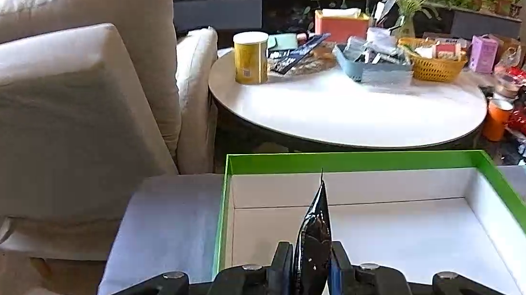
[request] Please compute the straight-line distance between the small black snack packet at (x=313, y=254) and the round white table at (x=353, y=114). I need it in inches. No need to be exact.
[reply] Approximately 26 inches.
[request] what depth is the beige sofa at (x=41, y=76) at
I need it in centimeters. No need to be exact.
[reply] I'd say 31 centimeters.
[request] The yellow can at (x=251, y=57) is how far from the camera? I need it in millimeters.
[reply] Close to 831 millimeters.
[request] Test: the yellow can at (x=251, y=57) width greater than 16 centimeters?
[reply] no
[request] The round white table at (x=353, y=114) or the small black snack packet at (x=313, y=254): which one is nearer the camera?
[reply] The small black snack packet is closest.
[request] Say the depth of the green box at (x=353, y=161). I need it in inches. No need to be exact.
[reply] The green box at (x=353, y=161) sits about 14 inches away.
